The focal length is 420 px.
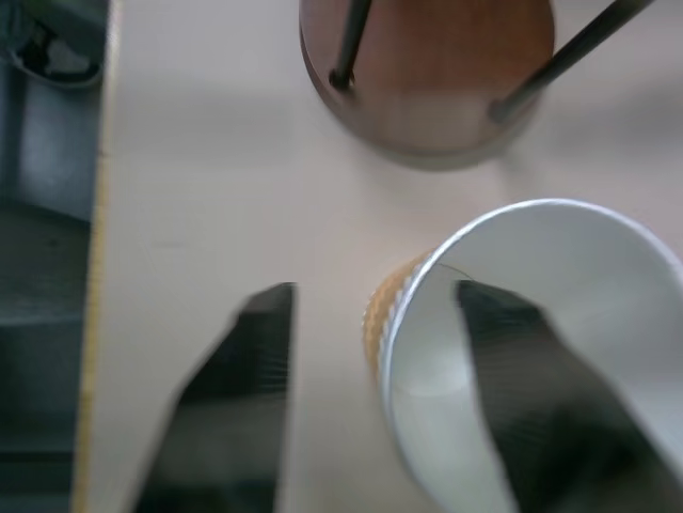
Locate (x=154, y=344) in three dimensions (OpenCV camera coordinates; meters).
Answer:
(-0.070, 0.034, 0.161)

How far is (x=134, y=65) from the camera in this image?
16.6 cm

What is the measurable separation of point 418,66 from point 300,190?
0.070 metres

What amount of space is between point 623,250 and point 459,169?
9.1cm

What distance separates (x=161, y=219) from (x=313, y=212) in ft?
0.195

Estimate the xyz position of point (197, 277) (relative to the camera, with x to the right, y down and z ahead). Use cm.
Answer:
(-5.4, 0.8, 16.5)

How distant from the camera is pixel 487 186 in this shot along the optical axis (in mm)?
181

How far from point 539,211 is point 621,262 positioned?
27mm

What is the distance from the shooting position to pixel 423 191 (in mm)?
178

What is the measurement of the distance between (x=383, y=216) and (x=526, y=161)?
68 mm

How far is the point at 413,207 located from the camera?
177 mm

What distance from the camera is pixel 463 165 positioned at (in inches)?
7.11

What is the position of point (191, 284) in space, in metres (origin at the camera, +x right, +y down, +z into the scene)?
(-0.056, 0.011, 0.164)

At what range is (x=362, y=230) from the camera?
6.86 inches

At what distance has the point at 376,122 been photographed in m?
0.169

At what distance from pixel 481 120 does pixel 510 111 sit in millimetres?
11

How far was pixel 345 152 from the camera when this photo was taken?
17.6cm

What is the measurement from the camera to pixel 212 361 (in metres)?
0.073
